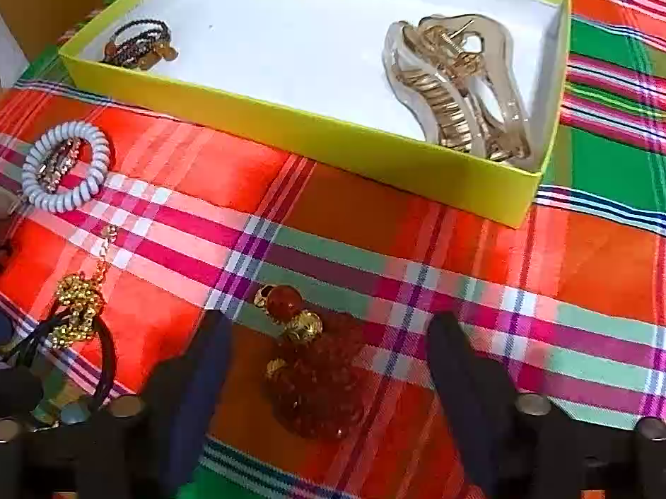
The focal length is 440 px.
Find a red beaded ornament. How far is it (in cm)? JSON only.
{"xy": [318, 384], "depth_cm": 11.8}
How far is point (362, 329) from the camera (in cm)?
14.4
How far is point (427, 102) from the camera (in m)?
0.175
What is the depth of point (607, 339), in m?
0.127
